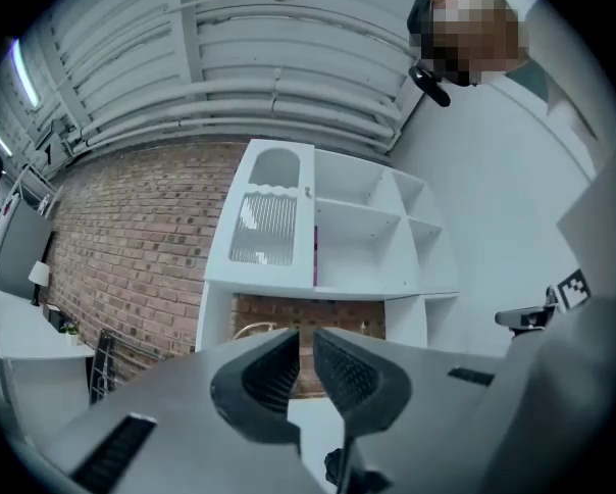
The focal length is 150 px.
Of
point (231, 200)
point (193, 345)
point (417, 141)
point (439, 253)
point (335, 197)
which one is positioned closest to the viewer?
point (231, 200)

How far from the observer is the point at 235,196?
0.485m

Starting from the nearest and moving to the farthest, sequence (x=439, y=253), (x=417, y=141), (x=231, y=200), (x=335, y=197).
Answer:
(x=231, y=200), (x=439, y=253), (x=335, y=197), (x=417, y=141)

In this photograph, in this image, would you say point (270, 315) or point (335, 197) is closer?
point (270, 315)

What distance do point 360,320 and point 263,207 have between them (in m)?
0.697

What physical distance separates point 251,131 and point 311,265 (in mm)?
1413

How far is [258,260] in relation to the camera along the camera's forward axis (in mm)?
425

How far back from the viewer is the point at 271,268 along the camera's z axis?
0.414 metres

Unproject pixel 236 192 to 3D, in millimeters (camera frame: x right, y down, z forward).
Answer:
(-250, -191, 492)

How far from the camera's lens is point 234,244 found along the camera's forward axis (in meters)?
0.429

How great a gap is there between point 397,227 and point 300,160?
1.675 feet

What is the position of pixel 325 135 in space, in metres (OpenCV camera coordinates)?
(0.166, -1.030, 1.238)

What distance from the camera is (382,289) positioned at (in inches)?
18.28

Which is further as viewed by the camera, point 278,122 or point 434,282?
point 278,122

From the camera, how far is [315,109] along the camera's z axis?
94.4 centimetres

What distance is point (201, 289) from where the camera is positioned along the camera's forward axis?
0.640 meters

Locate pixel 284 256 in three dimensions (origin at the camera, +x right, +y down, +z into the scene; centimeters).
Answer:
(-6.9, 2.8, 43.9)

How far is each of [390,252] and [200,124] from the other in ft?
6.041

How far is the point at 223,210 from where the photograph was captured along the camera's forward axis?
0.456 m

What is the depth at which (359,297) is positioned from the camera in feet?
1.816

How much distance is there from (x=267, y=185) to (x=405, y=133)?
151.5 centimetres

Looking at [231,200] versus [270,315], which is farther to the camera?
[270,315]

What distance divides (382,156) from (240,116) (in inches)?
55.26
